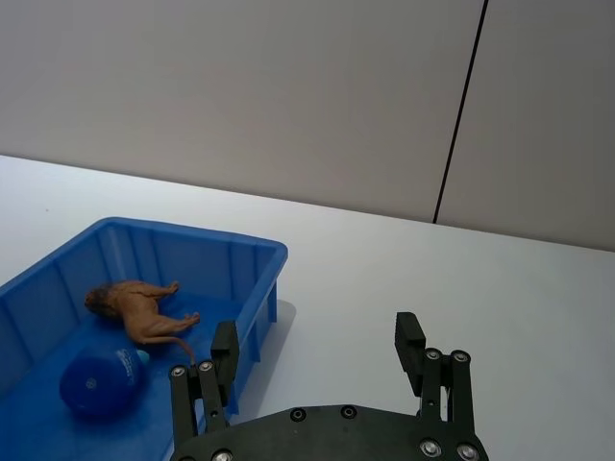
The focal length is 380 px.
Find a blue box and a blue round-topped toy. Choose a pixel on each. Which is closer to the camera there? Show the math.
Blue box: at (225, 271), depth ≈ 34.0 cm
Blue round-topped toy: at (101, 379), depth ≈ 24.4 cm
Compare the depths: 24.4 < 34.0
Closer: blue round-topped toy
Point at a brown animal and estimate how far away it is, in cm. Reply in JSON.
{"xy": [131, 302], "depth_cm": 30.6}
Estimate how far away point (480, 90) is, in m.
0.434
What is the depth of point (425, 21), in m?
0.416
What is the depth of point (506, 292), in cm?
39.4
